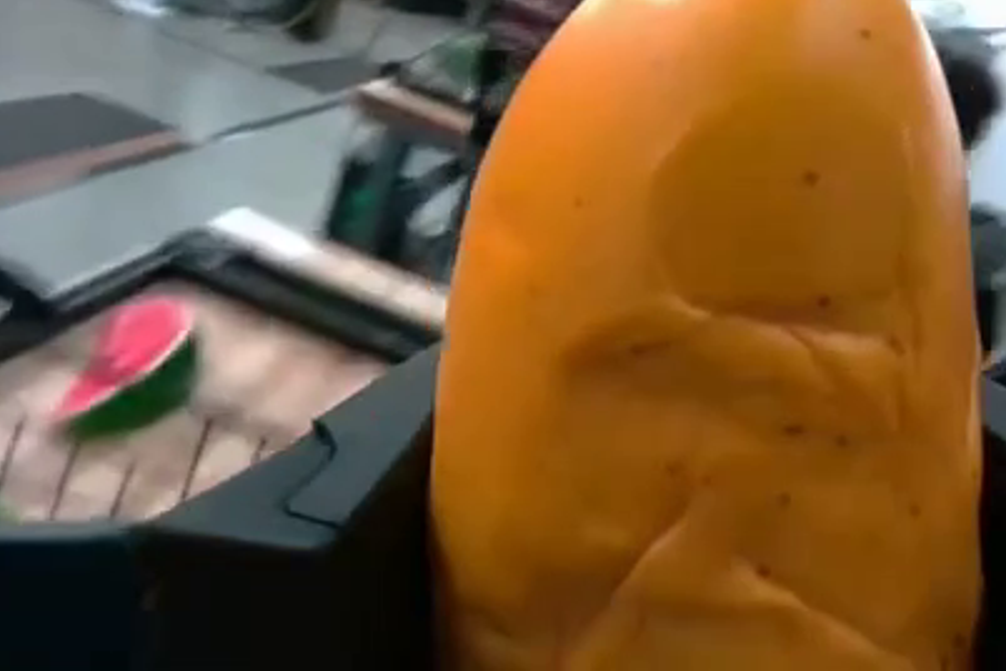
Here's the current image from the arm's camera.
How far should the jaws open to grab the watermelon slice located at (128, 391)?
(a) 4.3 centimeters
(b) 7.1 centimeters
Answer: (b) 7.1 centimeters
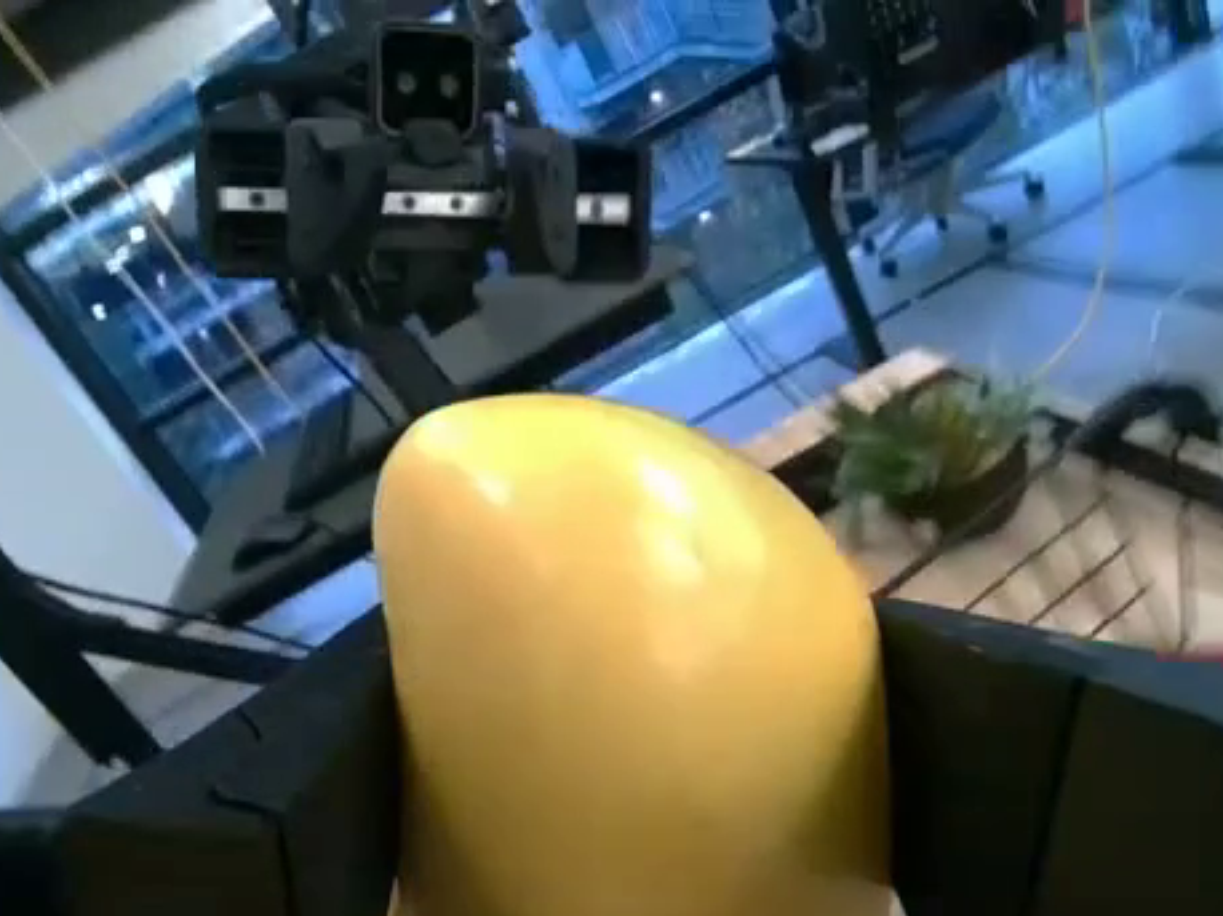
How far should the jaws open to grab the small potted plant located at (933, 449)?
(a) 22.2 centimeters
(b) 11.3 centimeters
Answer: (b) 11.3 centimeters
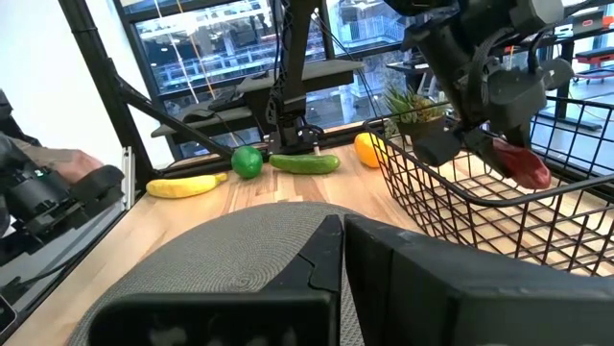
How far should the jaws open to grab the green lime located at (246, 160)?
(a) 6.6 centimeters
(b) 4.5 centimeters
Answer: (a) 6.6 centimeters
